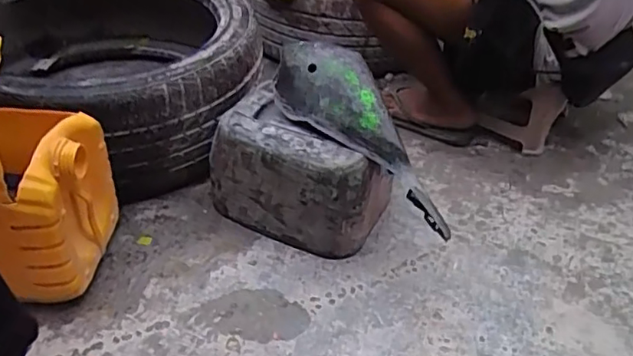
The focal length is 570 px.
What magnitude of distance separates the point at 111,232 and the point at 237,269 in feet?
0.785

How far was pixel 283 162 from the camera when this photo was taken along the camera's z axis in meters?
0.968

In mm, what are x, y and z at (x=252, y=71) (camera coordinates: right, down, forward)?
(-134, -223, 1206)

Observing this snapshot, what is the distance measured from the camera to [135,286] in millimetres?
970

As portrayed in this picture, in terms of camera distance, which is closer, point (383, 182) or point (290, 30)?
point (383, 182)

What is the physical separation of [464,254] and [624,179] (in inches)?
19.82

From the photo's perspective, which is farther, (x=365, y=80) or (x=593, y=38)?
(x=593, y=38)

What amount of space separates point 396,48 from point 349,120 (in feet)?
1.676

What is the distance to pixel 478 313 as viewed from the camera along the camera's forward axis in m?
0.970

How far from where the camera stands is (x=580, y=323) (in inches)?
38.09

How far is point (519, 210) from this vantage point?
1.194m

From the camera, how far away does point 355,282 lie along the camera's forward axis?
3.312 feet

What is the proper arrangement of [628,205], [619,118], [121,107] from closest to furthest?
[121,107], [628,205], [619,118]

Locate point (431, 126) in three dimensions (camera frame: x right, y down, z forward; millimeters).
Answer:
(280, -126, 1395)

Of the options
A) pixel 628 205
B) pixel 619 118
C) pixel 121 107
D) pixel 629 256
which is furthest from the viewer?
pixel 619 118

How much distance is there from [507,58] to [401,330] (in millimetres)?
617

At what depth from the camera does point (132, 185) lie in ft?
3.599

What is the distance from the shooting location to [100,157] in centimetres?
94.6

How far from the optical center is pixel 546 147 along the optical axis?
1.370 meters

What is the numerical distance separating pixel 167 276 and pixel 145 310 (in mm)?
75

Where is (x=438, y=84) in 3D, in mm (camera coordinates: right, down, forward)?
(297, -228, 1397)

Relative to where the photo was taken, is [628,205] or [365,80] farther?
[628,205]

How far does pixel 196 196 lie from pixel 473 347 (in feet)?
1.970
